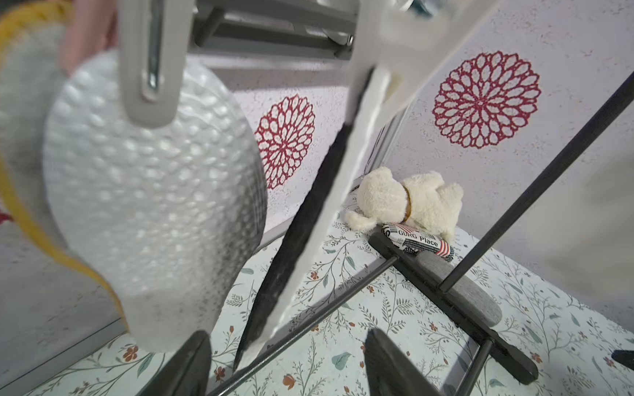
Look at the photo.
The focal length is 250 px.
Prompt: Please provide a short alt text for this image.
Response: A gripper's view of a rack, hanging dimpled items and a plush toy on a floral-patterned surface.

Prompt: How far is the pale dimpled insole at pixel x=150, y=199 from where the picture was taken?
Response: 7.7 centimeters

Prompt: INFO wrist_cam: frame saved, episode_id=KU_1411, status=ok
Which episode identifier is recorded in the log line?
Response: The recorded episode identifier is KU_1411.

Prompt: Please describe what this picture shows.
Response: The picture shows pale, dimpled, rounded items hanging close to the camera at the left, with dark bars, a white plush toy and other small items on a floral-patterned surface behind them.

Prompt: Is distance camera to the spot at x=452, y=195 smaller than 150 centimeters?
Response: yes

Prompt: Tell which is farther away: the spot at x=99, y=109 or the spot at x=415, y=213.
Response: the spot at x=415, y=213

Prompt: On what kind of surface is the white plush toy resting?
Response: The white plush toy is resting on a white surface with a floral and leaf pattern.

